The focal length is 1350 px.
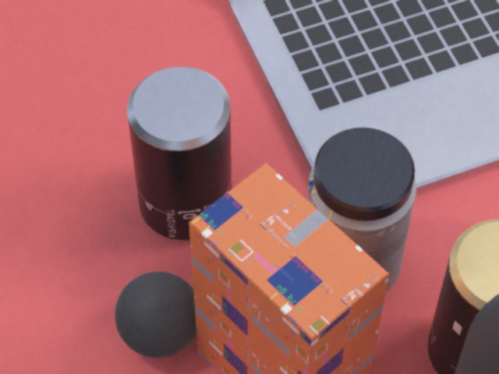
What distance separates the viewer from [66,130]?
0.994 m

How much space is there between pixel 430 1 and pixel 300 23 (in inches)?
4.06

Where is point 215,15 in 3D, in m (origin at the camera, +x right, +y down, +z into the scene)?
(-0.026, -0.133, 1.052)

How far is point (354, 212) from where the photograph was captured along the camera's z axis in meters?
0.818

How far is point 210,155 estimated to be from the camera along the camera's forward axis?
0.860m

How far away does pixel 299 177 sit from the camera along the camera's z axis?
97.2 cm

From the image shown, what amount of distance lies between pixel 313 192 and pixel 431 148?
161 millimetres

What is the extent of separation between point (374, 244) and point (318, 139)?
5.94 inches

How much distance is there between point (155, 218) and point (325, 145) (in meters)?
0.149

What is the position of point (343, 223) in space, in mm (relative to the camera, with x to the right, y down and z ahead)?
(58, 22, 830)

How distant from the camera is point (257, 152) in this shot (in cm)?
98.4

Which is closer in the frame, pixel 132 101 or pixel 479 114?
pixel 132 101

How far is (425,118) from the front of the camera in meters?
0.986

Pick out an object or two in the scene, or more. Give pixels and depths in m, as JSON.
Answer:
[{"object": "box", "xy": [281, 285], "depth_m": 0.731}, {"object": "ball", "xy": [157, 315], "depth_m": 0.853}]

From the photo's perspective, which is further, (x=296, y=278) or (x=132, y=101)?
(x=132, y=101)

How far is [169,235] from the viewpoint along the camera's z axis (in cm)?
93.6

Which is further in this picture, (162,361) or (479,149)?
(479,149)

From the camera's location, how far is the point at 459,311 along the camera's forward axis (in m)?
0.804
